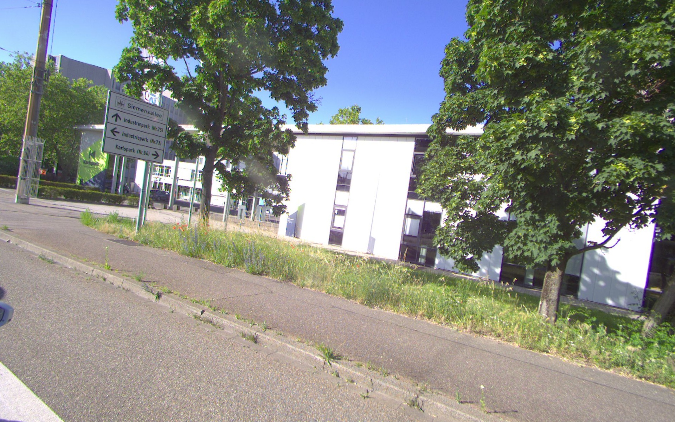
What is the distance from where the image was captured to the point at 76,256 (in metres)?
7.00

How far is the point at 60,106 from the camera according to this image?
43.8 meters

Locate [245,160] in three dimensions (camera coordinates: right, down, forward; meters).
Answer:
(-4.21, -2.59, 15.54)

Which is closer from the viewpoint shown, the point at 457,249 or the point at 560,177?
the point at 560,177

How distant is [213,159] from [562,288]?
41.6 feet

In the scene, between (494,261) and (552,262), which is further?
(494,261)

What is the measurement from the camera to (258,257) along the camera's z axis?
8723mm

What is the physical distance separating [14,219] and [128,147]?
5.49m

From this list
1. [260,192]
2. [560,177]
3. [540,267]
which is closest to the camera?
[560,177]

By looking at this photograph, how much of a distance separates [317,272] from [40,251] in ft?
19.4

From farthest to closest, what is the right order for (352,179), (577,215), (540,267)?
(352,179), (540,267), (577,215)

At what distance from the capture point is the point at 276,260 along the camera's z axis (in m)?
8.23

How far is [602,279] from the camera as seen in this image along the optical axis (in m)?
16.7

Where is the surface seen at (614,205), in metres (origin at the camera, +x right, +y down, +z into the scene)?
(4.48, -0.23, 5.65)

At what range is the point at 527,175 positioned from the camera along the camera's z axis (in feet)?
19.1

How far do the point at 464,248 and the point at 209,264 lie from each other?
636 centimetres

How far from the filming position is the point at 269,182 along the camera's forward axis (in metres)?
15.5

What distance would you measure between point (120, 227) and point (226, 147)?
4.91m

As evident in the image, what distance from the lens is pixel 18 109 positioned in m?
41.7

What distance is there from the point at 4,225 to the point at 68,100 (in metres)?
47.1

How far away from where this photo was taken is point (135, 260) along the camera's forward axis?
757 cm

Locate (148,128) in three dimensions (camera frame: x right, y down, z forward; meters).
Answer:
(-6.18, -2.87, 11.22)

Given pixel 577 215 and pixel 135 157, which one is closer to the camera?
pixel 577 215
